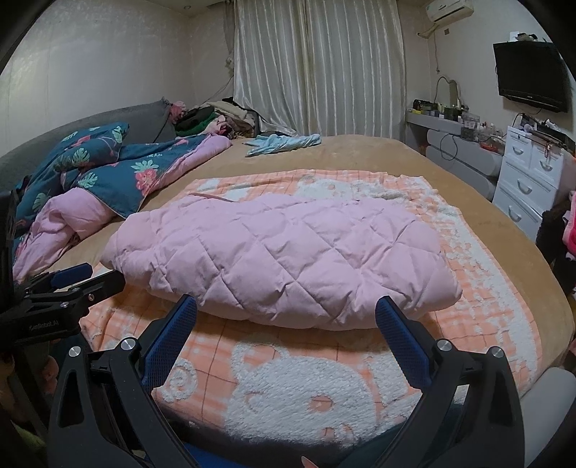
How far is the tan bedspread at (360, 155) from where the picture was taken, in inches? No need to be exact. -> 42
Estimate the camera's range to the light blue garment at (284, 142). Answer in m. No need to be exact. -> 1.25
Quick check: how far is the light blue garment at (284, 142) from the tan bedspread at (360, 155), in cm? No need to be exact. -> 46
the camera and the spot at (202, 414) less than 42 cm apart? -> Yes
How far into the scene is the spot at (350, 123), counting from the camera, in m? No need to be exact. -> 2.48
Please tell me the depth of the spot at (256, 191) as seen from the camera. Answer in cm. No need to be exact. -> 74
